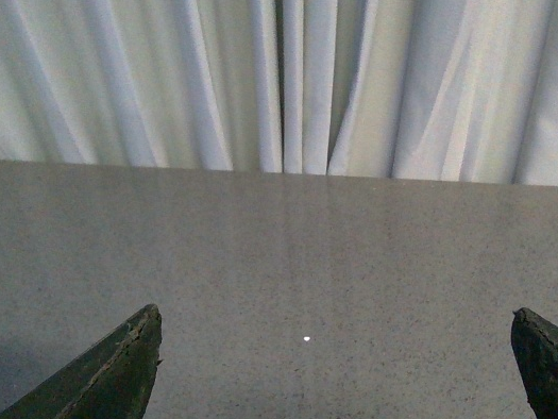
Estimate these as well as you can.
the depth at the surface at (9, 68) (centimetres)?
72.8
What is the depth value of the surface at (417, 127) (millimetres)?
597
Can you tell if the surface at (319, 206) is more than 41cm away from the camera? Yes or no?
yes
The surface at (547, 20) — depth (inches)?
20.4
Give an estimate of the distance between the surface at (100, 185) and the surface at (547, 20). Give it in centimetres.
67.7
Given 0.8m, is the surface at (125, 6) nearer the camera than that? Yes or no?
yes
